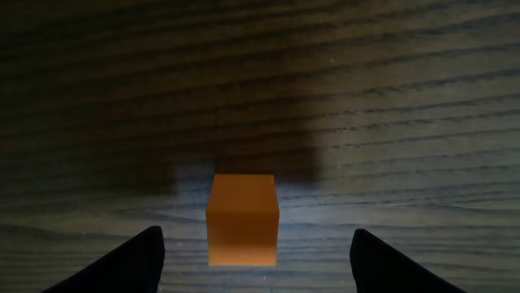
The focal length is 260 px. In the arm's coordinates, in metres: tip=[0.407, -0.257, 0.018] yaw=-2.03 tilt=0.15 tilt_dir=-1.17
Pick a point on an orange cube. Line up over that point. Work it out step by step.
Orange cube: pixel (243, 220)
Where the gripper would land: (254, 244)
Error right in the image ≈ -0.004 m
Error up in the image ≈ 0.013 m
Image right, in the arm's axes = (cos(yaw), sin(yaw)) = (cos(-2.03), sin(-2.03)) = (-0.443, -0.896)
Image up, in the arm's axes = (-sin(yaw), cos(yaw)) = (0.896, -0.443)
Move = error right · image right + error up · image up = -0.004 · (-0.443, -0.896) + 0.013 · (0.896, -0.443) = (0.013, -0.002) m
Goal = tip + move = (0.407, -0.257) + (0.013, -0.002) = (0.420, -0.259) m
Length of the move = √(0.013² + (-0.002)²) = 0.013 m
Lined up to begin with (within 0.02 m)? 0.013 < 0.02, so yes
